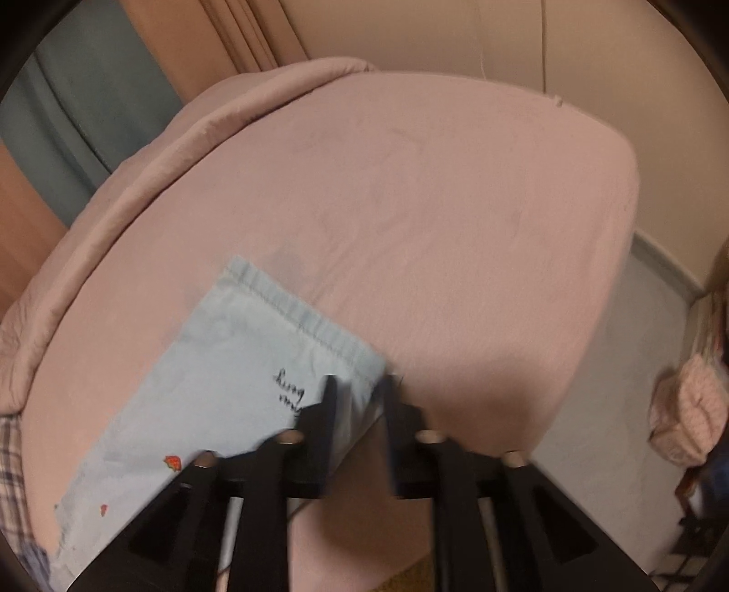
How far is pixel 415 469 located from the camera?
0.220 feet

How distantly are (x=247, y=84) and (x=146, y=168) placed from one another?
0.375 meters

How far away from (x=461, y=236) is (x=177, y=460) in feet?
0.857

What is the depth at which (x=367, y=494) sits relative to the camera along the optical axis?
12.1cm

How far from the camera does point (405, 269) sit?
0.184m

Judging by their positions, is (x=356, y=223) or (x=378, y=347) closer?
(x=378, y=347)

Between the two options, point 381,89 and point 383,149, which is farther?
point 381,89

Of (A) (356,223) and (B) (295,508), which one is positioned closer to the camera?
(B) (295,508)

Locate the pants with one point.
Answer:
[237, 364]

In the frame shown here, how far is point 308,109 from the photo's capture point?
425 mm

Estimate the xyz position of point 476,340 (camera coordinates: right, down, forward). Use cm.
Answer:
(6.3, 1.5, 14.8)

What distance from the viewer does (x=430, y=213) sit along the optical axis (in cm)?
20.4

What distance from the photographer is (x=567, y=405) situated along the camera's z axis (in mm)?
113

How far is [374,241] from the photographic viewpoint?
204 mm

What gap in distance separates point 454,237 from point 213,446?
0.217 m

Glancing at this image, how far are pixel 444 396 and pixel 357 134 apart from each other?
0.321 metres

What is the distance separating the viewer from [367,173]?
9.94 inches

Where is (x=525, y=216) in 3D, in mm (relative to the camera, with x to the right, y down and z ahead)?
(123, -73, 179)
